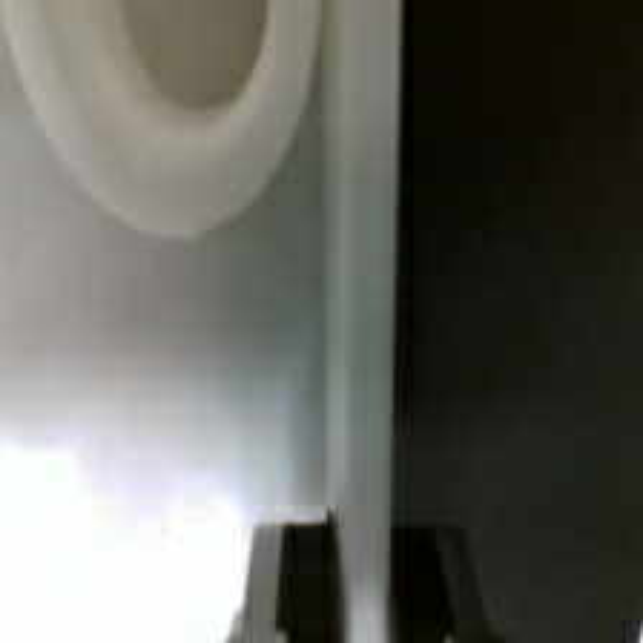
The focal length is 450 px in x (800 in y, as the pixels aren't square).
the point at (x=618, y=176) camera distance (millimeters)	102
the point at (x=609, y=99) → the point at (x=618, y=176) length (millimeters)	10
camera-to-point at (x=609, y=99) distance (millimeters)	98
